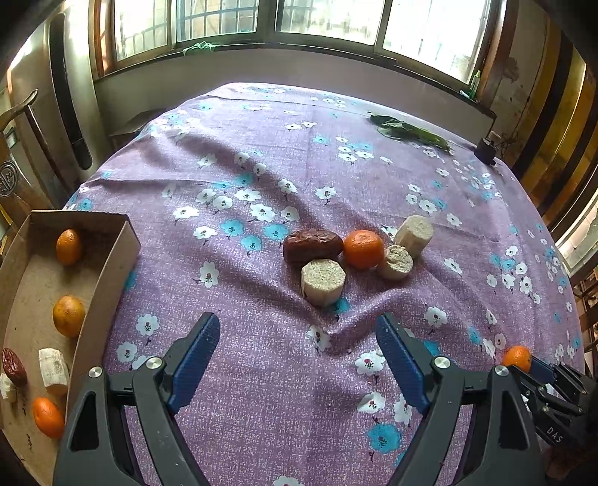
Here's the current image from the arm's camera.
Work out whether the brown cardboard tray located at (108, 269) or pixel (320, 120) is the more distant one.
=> pixel (320, 120)
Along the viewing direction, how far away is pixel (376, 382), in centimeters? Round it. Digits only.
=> 14
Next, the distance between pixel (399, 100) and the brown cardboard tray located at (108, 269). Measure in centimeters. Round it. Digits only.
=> 133
